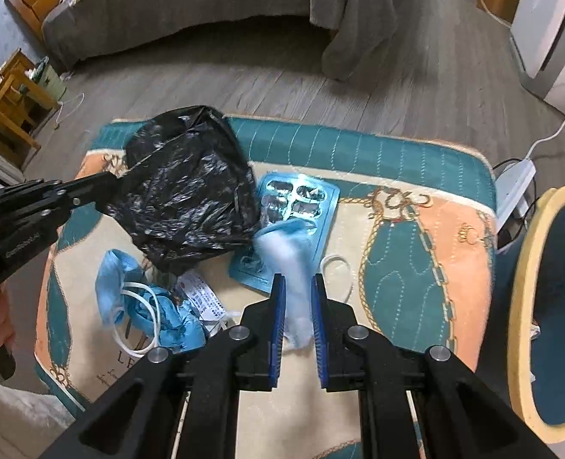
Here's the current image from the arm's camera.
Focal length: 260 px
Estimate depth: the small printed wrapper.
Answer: 202 mm
